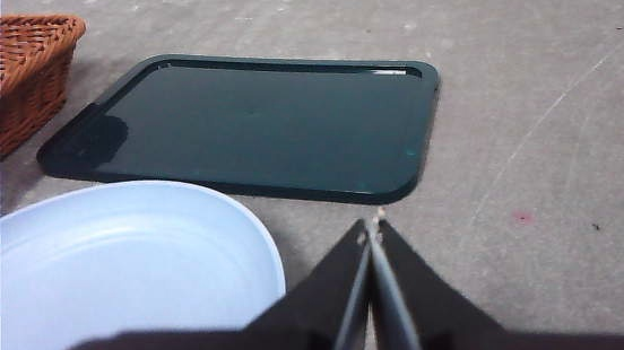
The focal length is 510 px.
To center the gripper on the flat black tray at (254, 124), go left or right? left
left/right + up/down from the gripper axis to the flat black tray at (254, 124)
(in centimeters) left: 8.4 / down: 5.4
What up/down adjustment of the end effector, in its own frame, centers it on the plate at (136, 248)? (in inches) down: 3.6
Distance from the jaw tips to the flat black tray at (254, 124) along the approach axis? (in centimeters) 23.9
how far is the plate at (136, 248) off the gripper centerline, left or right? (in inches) left: 5.2
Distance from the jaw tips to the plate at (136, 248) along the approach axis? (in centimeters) 14.0
